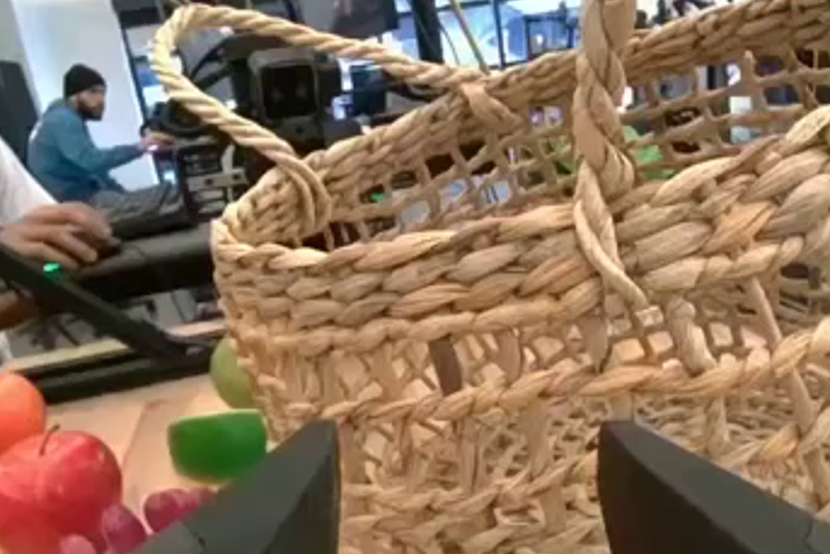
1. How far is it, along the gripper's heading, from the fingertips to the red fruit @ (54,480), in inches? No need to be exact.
11 in ahead.
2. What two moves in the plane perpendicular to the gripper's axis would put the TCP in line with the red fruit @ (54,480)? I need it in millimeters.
Move 213 mm left and 188 mm down.
